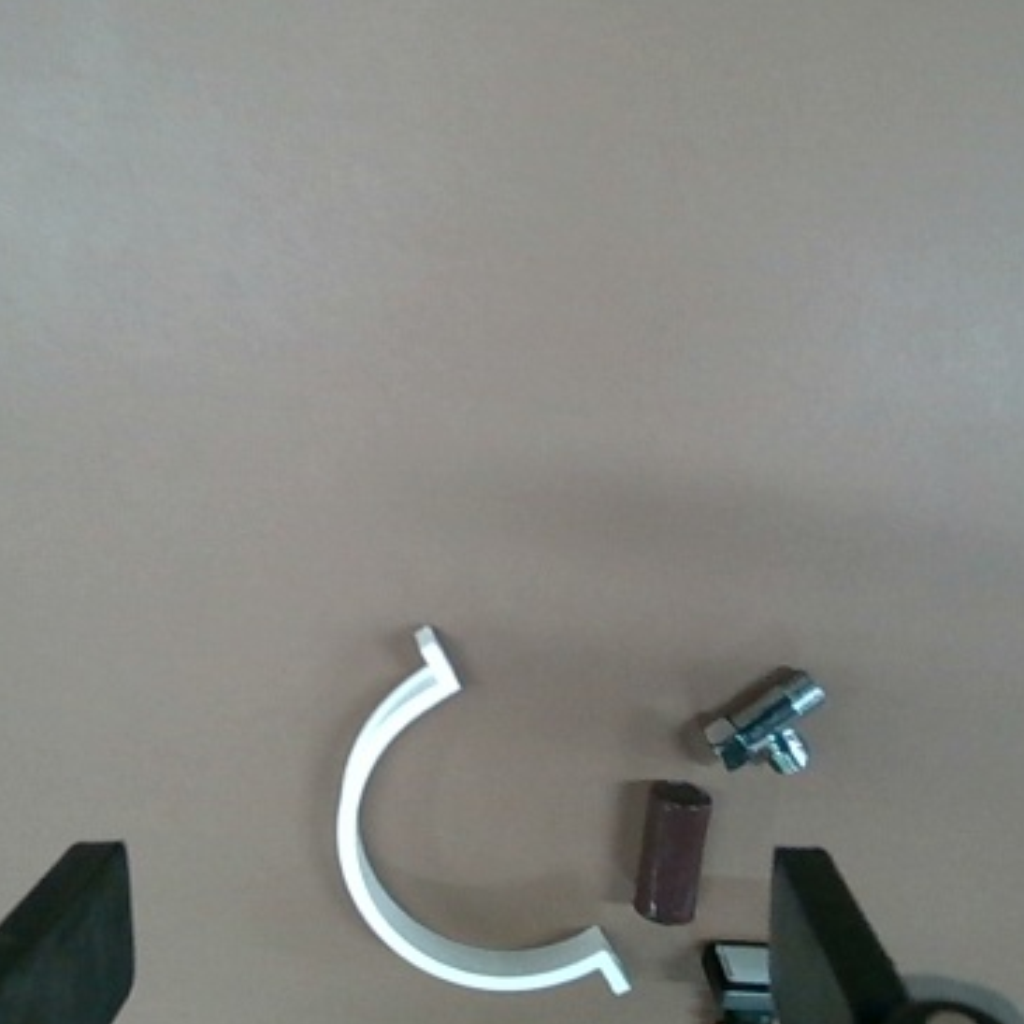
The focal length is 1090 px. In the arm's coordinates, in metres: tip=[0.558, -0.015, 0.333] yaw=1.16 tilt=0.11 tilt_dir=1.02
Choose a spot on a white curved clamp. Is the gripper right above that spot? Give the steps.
White curved clamp: pixel (483, 969)
Spot straight below the gripper: (414, 557)
Offset right in the picture ~ 0.027 m
Offset up in the picture ~ -0.197 m
Picture right, in the arm's axes = (cos(yaw), sin(yaw)) = (cos(1.16), sin(1.16)) = (0.399, 0.917)
Picture up, in the arm's axes = (-sin(yaw), cos(yaw)) = (-0.917, 0.399)
Move = offset right * picture right + offset up * picture up = 0.027 * (0.399, 0.917) + (-0.197) * (-0.917, 0.399) = (0.191, -0.054) m
Target = tip + move = (0.558, -0.015) + (0.191, -0.054) = (0.749, -0.069) m
Distance to move = sqrt(0.191**2 + (-0.054)**2) = 0.198 m
Lined up (within 0.02 m)? 0.198 >= 0.02, so no
